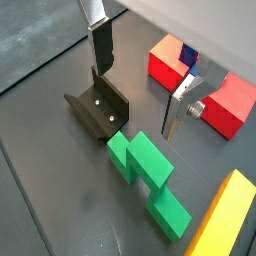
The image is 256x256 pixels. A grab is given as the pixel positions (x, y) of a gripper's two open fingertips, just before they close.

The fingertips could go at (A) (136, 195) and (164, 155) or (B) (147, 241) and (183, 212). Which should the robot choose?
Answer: A

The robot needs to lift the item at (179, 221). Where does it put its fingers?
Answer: [[127, 184], [164, 154]]

